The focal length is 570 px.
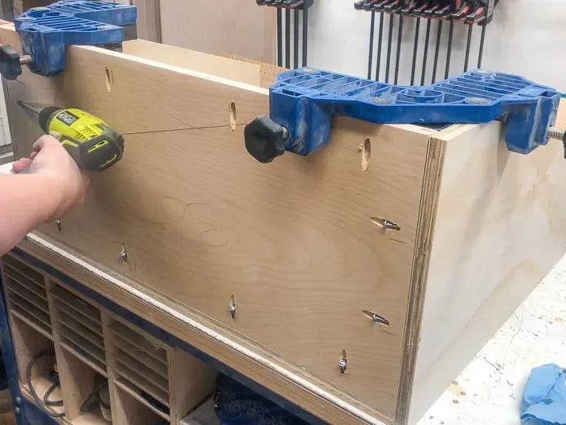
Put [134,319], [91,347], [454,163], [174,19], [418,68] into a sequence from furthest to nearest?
[174,19] > [418,68] > [91,347] > [134,319] > [454,163]

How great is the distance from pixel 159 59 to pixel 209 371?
0.58m

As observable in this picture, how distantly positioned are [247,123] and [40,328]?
792 mm

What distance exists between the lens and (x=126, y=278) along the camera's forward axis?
36.2 inches

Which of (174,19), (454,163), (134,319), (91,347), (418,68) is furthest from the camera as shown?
(174,19)

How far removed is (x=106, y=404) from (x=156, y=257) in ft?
1.80

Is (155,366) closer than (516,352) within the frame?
No

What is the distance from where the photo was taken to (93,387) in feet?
4.17

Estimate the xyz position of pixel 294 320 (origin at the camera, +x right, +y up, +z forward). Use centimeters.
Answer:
(1, -13, 71)

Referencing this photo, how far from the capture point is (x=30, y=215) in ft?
2.20

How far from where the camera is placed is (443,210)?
55 cm

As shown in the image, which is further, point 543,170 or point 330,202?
point 543,170

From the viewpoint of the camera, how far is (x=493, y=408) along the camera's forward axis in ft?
2.36

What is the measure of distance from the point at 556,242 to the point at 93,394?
99 centimetres

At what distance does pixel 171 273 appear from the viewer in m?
0.84

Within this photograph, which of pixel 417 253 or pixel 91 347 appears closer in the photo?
pixel 417 253

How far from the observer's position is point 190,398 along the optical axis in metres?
1.04

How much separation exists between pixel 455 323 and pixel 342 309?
0.15 metres

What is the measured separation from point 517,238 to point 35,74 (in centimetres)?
75

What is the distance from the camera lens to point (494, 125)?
604 mm

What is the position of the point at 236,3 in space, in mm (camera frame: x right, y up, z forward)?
(-152, 686, 1884)

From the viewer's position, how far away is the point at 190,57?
3.19ft

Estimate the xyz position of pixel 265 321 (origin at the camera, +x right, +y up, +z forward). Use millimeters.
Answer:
(-23, -142, 746)
